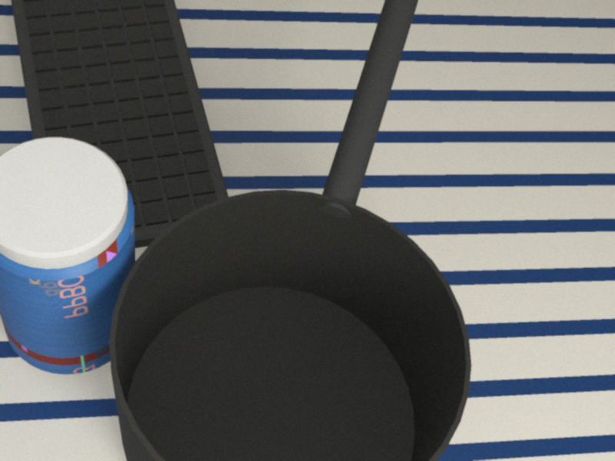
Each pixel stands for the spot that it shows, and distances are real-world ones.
Straight-line distance, pixel (450,239) to pixel (184,135)? Round it. Write numbers in words.
eight inches
Straight-line distance, the jar at pixel (62,251) to the keyboard at pixel (123,98)? Round it. Write numbers in words.
ten inches
Straight-line distance, pixel (283,293) to pixel (466,176)? Round it. Write numbers in words.
seven inches
Straight-line distance, pixel (83,136) to pixel (77,435)? Round it. Write numbers in words.
nine inches
Let me know the depth of the keyboard at pixel (123,98). Round it. Write numbers in words.
twenty-eight inches
